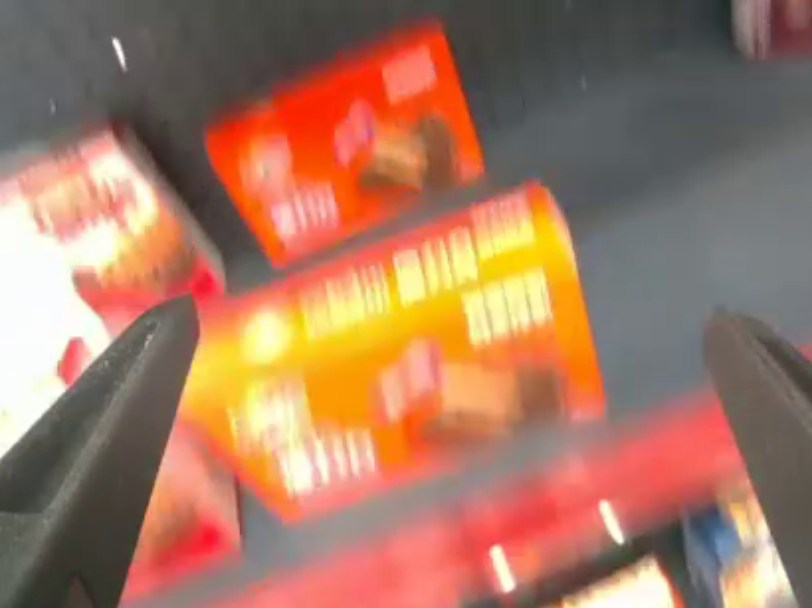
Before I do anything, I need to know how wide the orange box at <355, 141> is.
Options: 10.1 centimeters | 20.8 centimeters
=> 10.1 centimeters
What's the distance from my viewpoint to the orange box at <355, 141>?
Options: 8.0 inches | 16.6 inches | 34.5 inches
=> 16.6 inches
